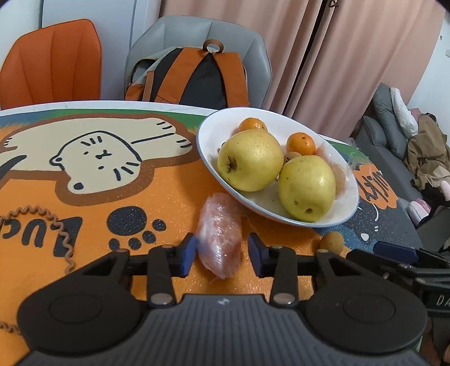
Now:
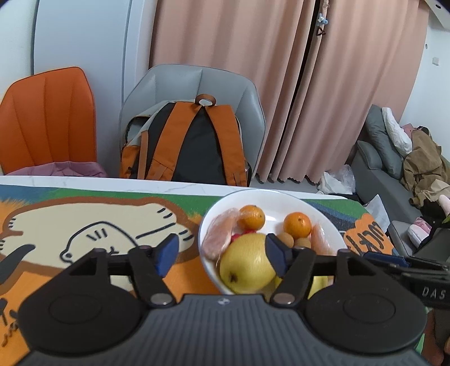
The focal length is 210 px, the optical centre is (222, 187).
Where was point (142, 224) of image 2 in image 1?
[139, 132]
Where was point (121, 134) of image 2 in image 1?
[127, 76]
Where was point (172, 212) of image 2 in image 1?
[172, 125]
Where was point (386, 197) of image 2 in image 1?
[388, 173]
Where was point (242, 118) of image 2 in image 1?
[249, 67]
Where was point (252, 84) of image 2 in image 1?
[261, 37]
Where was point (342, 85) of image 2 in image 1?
[352, 57]
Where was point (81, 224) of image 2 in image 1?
[77, 134]
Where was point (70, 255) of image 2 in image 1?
[61, 159]
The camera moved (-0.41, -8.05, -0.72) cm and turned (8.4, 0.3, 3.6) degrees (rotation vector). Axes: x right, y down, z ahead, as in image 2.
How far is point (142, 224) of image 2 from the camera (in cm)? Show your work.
Match in image 1: (139, 132)
Lens distortion: too large to triangulate
Depth by eye ≈ 27.8 cm
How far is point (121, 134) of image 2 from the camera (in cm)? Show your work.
Match in image 1: (127, 76)
Lens distortion: too large to triangulate
Depth by eye ≈ 59.5 cm
